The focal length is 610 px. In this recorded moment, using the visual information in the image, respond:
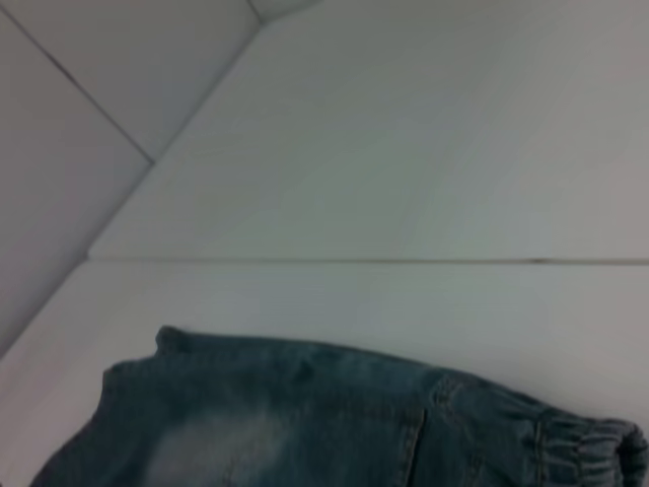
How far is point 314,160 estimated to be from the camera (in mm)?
752

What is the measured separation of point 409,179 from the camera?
61.2 centimetres

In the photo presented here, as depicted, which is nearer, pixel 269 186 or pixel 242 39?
pixel 269 186

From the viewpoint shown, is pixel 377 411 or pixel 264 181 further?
pixel 264 181

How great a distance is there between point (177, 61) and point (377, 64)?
16.55 inches

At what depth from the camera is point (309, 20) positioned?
44.33 inches

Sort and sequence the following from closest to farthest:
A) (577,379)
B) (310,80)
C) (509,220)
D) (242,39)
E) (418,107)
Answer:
(577,379) → (509,220) → (418,107) → (310,80) → (242,39)

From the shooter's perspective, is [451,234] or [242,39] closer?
[451,234]

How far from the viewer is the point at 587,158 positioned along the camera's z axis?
1.615ft

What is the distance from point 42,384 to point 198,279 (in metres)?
0.237

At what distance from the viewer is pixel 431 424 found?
393mm

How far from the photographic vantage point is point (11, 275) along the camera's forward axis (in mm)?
879

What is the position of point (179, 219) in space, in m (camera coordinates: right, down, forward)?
(-0.210, -0.035, 0.853)

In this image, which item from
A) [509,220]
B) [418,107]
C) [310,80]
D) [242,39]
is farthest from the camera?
[242,39]

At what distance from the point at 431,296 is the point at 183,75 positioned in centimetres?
77.6

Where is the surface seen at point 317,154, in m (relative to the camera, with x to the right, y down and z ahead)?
(-0.016, -0.111, 0.757)

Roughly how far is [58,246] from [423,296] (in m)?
0.652

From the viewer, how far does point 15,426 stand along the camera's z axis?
2.346ft

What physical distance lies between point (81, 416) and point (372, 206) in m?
0.377

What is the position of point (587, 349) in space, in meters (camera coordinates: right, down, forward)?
(0.158, 0.064, 0.381)

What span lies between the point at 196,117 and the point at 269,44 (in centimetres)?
20.2

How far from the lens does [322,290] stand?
0.568 metres

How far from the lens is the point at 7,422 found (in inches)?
28.88
